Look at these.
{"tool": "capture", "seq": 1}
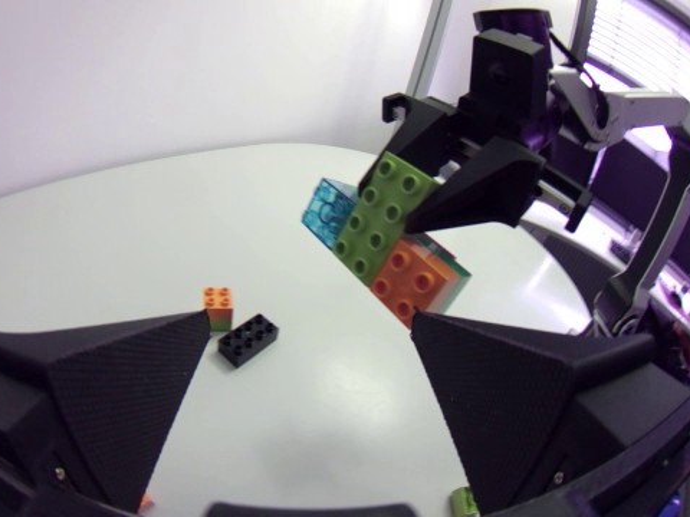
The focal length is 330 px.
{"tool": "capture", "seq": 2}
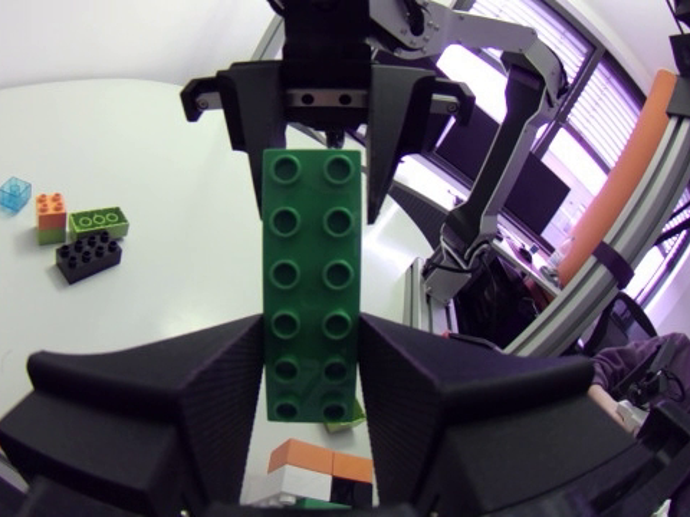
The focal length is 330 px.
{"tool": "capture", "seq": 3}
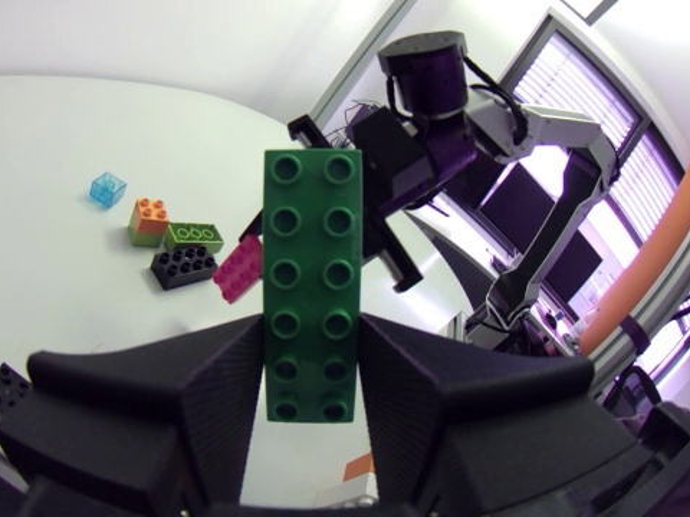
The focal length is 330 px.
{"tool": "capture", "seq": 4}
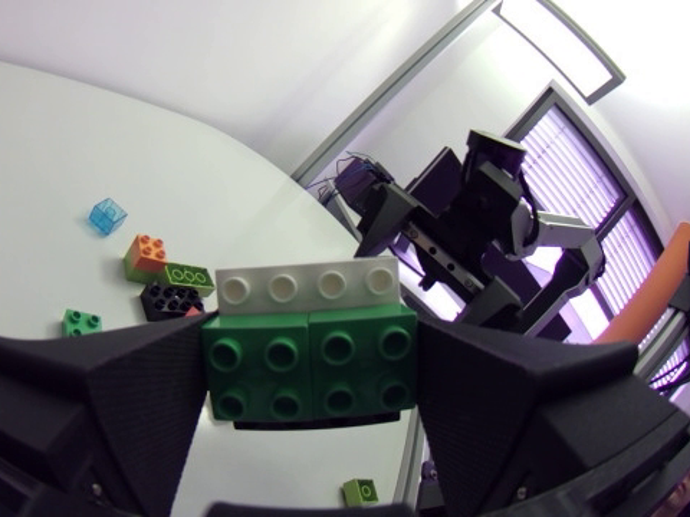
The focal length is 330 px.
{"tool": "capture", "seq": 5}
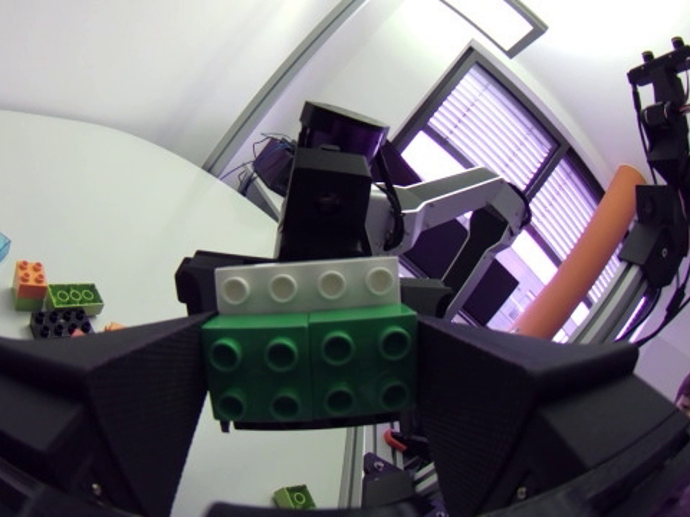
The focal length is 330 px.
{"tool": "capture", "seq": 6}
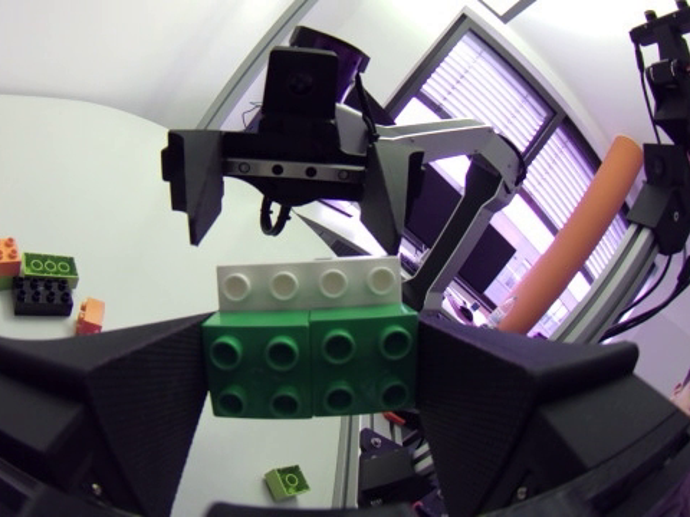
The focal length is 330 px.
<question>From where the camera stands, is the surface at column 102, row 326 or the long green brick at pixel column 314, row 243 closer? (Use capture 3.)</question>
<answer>long green brick at pixel column 314, row 243</answer>
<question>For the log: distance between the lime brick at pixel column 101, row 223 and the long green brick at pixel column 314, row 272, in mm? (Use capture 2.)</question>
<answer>280</answer>
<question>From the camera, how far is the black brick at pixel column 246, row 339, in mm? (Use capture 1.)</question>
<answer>319</answer>
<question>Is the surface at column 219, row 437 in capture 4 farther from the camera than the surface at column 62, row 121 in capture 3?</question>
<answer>No</answer>
